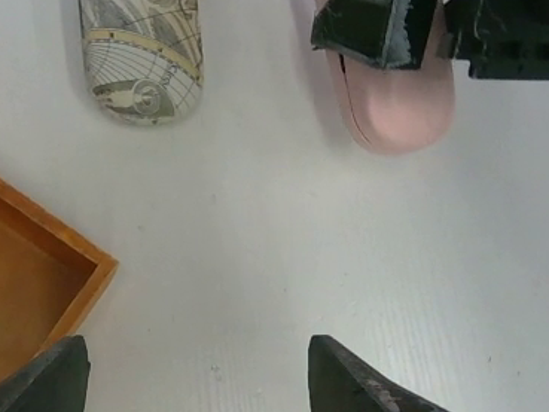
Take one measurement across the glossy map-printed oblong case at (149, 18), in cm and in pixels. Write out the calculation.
Physical size ≈ 6.0 cm
Opposite edges: (82, 24), (198, 15)
Size in the image = √((198 - 82)² + (24 - 15)²) = 116 px
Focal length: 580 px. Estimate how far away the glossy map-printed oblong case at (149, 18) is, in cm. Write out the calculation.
Distance = focal length × physical size / size in the image = 580 × 6.0 / 116 = 30.0 cm
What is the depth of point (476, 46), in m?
0.21
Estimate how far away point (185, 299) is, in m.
0.30
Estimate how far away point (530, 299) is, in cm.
35.0
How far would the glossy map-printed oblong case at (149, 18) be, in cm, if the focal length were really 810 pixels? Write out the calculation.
Distance = focal length × physical size / size in the image = 810 × 6.0 / 116 = 41.9 cm
